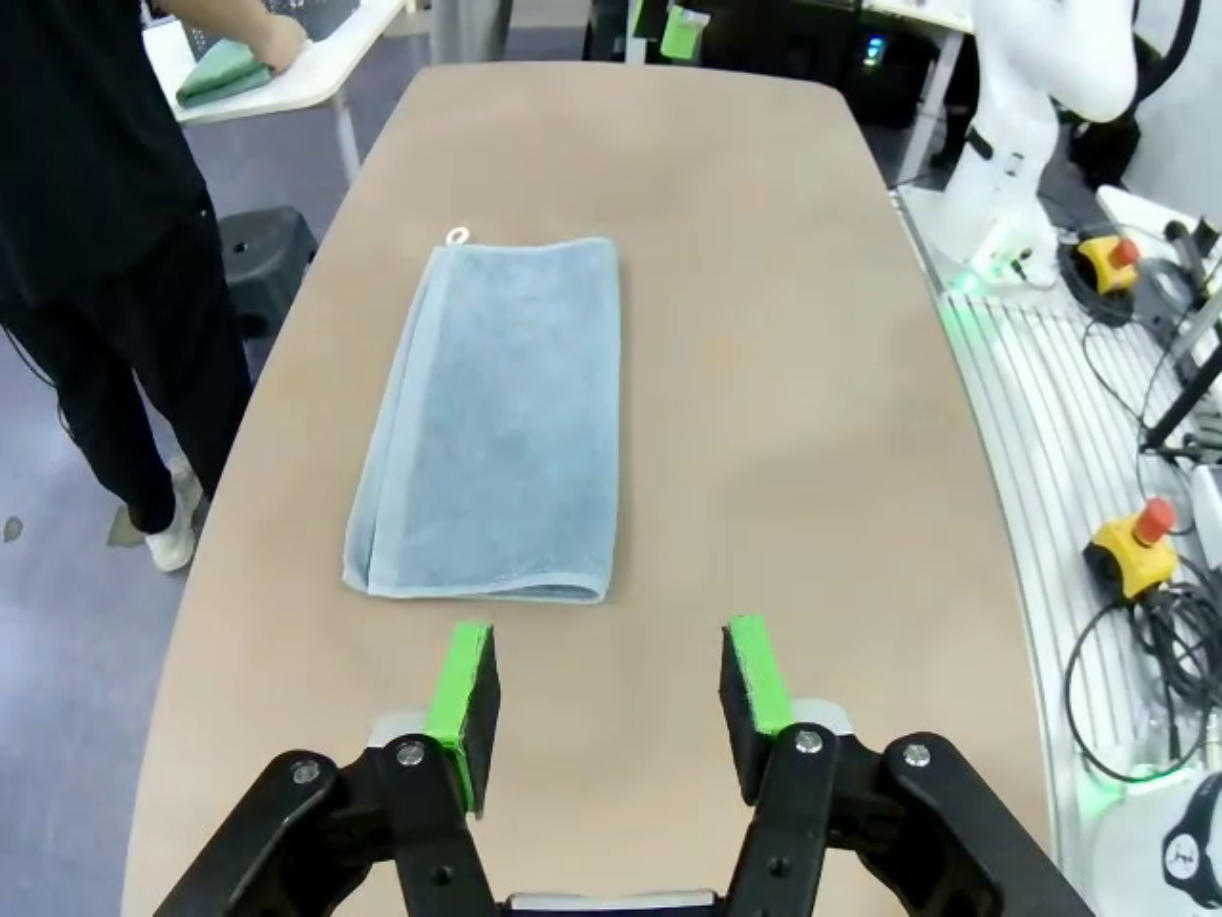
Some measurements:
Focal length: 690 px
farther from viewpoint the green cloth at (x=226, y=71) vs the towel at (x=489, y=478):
the green cloth
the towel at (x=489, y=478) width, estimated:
0.181 metres
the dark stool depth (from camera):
1.345 metres
